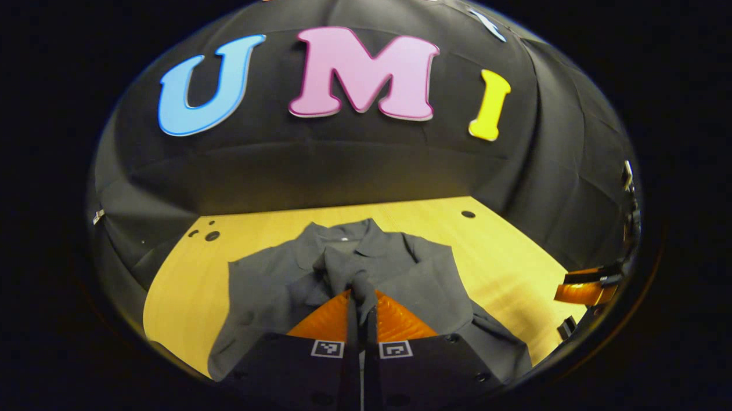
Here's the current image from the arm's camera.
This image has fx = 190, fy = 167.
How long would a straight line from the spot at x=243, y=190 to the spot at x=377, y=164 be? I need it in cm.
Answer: 40.6
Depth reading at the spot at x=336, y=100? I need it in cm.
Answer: 36.7
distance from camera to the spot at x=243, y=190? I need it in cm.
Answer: 46.6
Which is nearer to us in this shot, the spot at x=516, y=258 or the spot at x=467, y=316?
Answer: spot at x=467, y=316
